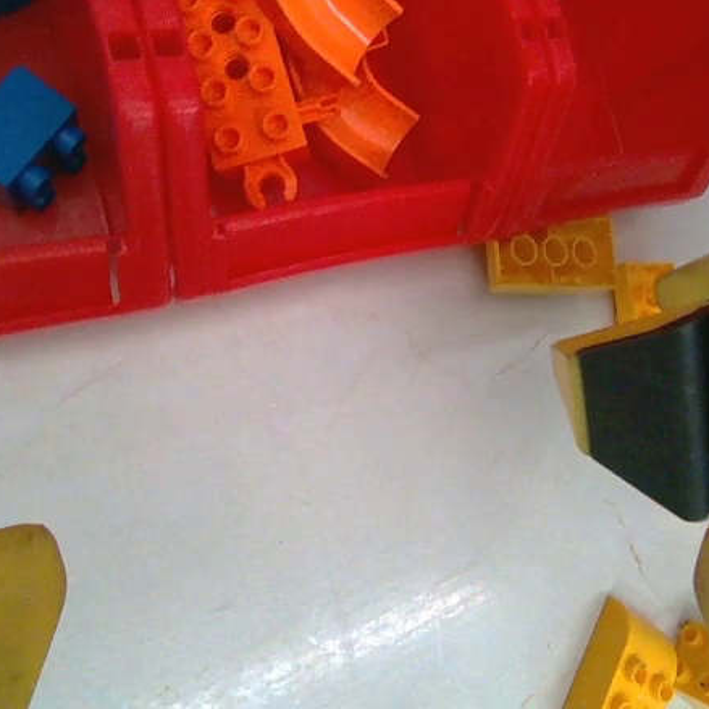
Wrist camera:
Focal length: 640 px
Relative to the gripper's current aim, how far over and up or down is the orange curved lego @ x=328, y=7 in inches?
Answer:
0.6 in left; 2.9 in up
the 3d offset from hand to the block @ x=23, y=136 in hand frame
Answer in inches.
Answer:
3.9 in left; 1.7 in up; 4.4 in forward
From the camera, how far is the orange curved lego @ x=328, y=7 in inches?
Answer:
Approx. 8.1 in
